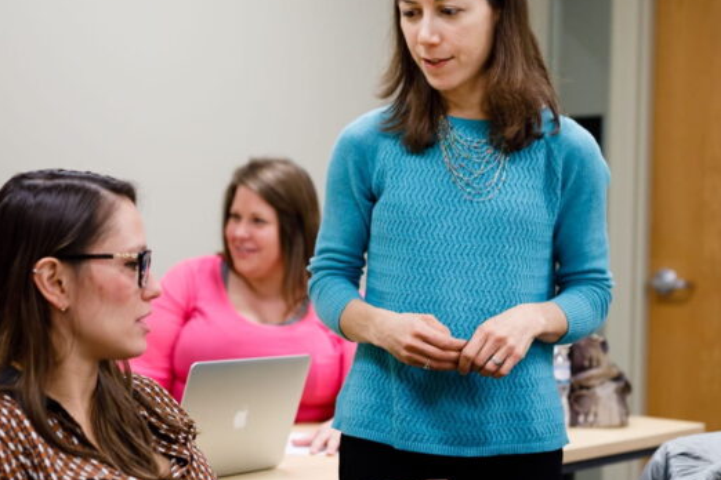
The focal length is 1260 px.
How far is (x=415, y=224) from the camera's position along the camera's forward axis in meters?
1.96

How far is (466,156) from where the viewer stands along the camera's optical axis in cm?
197

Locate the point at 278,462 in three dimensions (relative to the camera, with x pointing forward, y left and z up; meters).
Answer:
(2.43, 0.16, -0.43)

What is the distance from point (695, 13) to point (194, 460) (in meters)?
3.49

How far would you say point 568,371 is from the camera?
301 centimetres

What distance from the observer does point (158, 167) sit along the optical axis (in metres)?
3.72

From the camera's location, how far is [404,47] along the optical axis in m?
2.05

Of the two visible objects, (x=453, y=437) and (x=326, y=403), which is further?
(x=326, y=403)

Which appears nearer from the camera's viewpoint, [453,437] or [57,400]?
[57,400]

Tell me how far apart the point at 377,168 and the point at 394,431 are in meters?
0.42

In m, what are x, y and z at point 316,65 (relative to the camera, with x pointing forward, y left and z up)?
(4.26, 0.15, 0.59)

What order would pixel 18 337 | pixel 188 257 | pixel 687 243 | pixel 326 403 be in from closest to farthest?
pixel 18 337 < pixel 326 403 < pixel 188 257 < pixel 687 243

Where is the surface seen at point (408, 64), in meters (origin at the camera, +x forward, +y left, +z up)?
(2.06, -0.08, 0.29)

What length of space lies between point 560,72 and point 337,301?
3.19 meters

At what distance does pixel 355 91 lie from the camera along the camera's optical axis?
4420 millimetres

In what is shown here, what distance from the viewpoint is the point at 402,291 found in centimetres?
197

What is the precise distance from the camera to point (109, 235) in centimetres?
156

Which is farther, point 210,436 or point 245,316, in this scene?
point 245,316

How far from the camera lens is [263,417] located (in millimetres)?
2305

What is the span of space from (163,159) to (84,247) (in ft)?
7.28

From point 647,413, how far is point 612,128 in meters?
1.07

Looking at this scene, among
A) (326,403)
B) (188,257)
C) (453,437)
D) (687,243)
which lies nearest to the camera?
(453,437)

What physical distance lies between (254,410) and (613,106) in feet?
9.31
